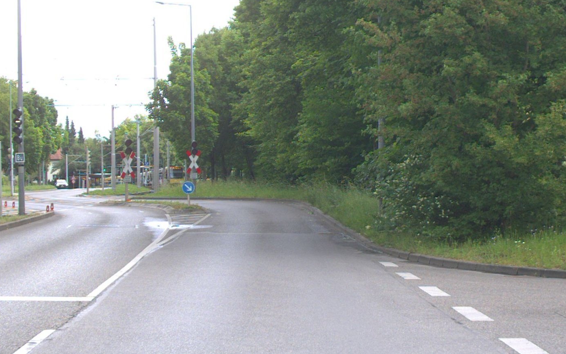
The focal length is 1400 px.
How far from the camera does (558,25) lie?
81.4 feet

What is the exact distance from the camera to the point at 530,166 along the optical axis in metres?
24.8

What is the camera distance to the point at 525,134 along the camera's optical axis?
86.0ft

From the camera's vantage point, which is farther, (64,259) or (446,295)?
(64,259)

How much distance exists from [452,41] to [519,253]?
4303 millimetres

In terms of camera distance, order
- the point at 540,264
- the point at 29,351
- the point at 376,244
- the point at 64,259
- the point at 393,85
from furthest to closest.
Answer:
1. the point at 393,85
2. the point at 376,244
3. the point at 64,259
4. the point at 540,264
5. the point at 29,351

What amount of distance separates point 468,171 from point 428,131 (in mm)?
4119

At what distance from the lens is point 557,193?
24.6 metres

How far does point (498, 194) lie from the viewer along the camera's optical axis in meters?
25.5

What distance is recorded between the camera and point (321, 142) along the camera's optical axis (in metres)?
53.8

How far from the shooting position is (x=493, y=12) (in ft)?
84.1

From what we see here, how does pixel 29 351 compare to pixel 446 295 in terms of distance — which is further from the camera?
pixel 446 295

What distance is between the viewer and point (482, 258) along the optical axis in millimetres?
23610

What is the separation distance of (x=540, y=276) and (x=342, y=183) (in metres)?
26.7

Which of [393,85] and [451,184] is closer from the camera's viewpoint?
[451,184]

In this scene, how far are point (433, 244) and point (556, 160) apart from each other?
9.65ft

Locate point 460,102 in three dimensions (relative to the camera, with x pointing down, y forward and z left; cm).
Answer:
(-139, 2621, -333)

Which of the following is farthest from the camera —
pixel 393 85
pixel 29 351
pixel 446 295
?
pixel 393 85

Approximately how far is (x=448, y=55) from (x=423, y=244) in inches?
144

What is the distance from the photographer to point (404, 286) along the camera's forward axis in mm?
18793

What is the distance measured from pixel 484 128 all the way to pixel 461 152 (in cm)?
74

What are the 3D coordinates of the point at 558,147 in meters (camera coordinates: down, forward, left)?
(-0.51, 24.10, -4.76)

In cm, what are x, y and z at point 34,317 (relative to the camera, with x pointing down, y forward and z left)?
(147, 1466, 261)
